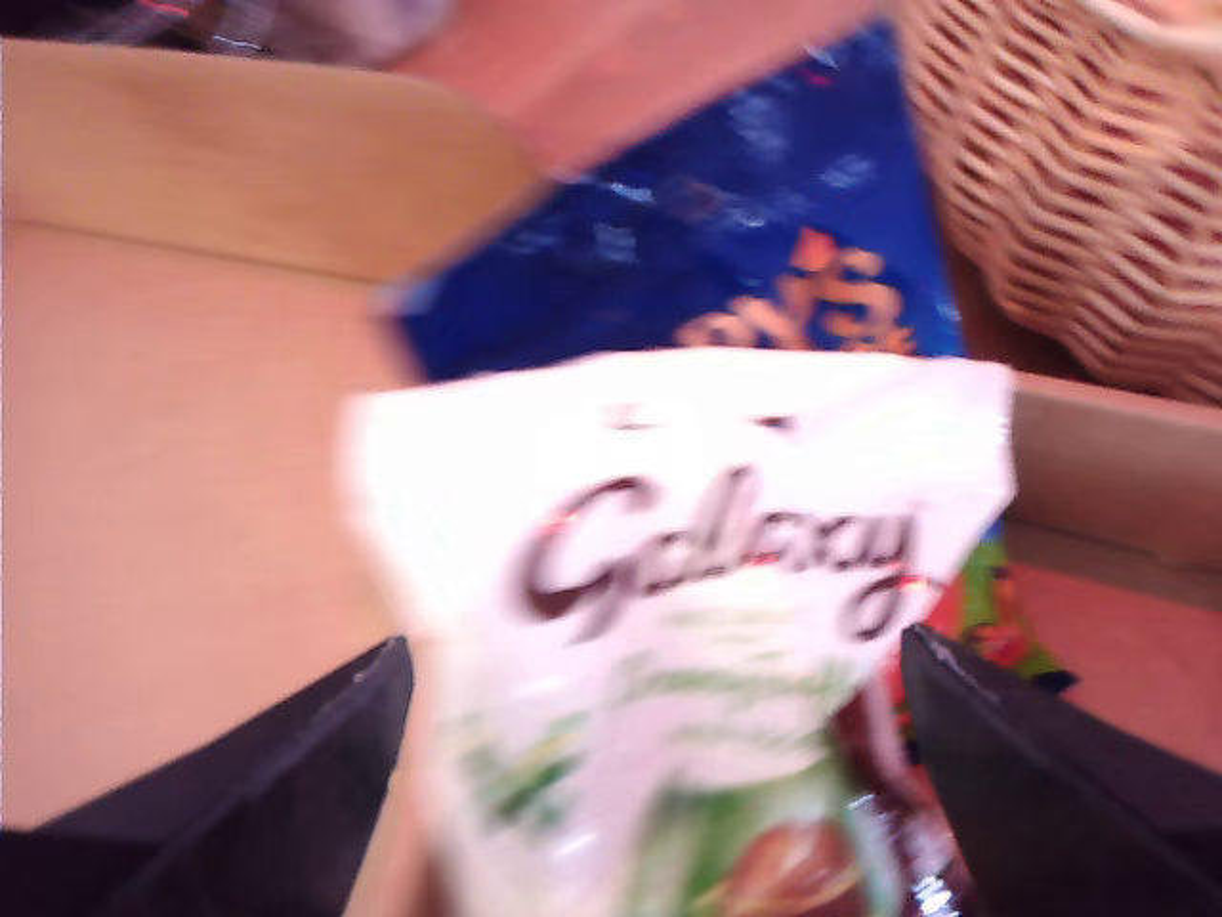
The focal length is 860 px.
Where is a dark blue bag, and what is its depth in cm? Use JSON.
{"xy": [766, 266], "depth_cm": 15.1}
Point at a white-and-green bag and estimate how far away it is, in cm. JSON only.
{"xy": [669, 629], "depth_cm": 13.4}
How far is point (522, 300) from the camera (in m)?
0.154
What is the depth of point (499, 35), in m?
0.314
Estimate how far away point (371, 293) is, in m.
0.262
